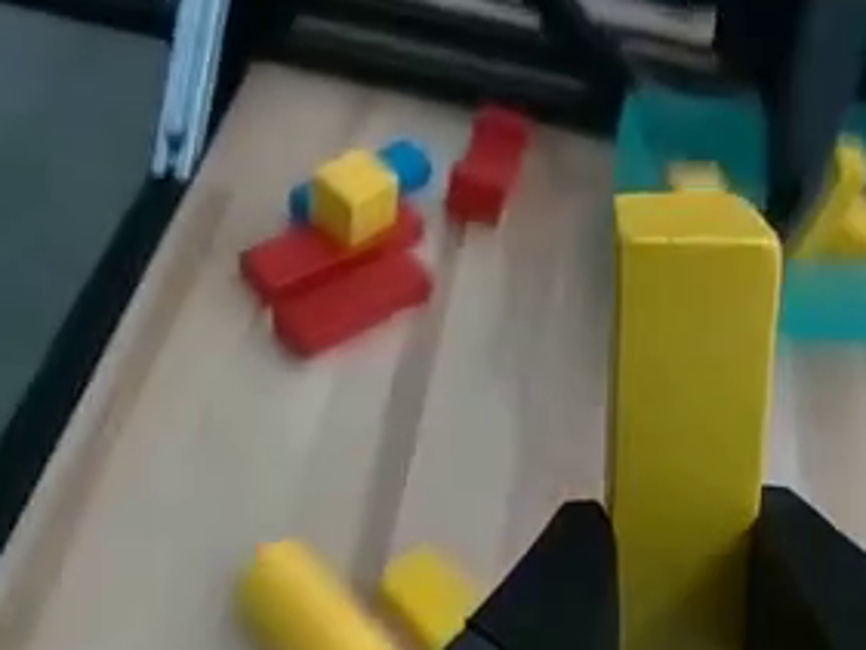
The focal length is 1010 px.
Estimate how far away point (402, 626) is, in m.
0.385
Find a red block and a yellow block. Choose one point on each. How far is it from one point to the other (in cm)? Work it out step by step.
Red block: at (337, 309), depth ≈ 46.4 cm
Yellow block: at (694, 235), depth ≈ 9.1 cm
Gap across the image ≈ 11.5 cm
Depth gap = 46.4 − 9.1 = 37.3 cm
Distance = √(gap across the image² + depth gap²) = √(11.5² + 37.3²) = 39.0 cm
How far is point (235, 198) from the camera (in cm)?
50.9
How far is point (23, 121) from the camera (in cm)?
163.2
